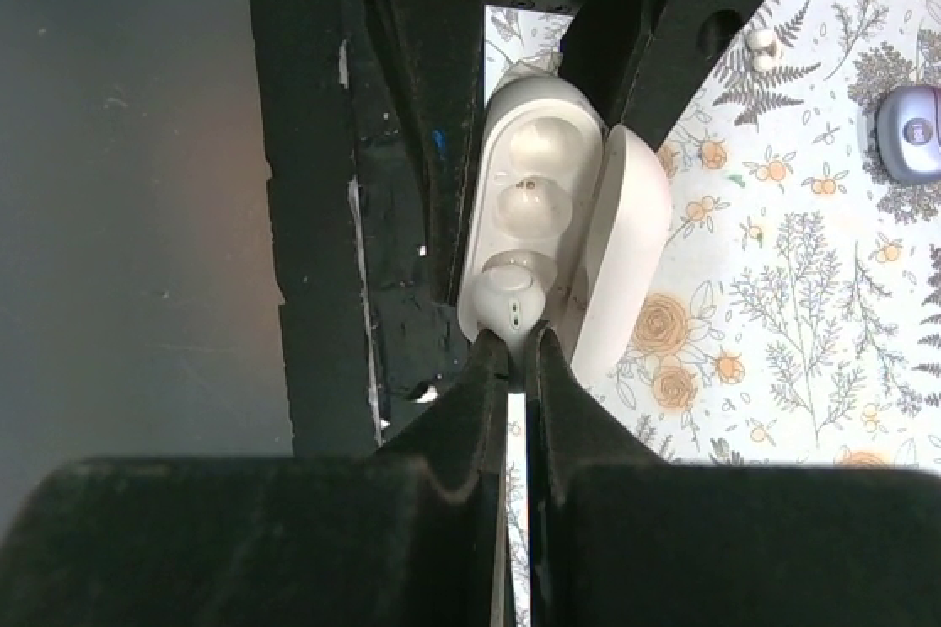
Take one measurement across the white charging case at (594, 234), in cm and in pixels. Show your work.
Physical span ≈ 4.0 cm
Edges: (474, 213), (663, 246)
Span in pixels = √((663 − 474)² + (246 − 213)²) = 192 px
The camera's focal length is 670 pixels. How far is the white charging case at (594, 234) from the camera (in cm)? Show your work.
Depth = focal length × physical span / span in pixels = 670 × 4.0 / 192 = 14.0 cm
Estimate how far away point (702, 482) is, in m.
0.03
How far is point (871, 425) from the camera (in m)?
0.43
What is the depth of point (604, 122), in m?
0.14
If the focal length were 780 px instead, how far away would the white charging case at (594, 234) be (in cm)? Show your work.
Depth = focal length × physical span / span in pixels = 780 × 4.0 / 192 = 16.2 cm
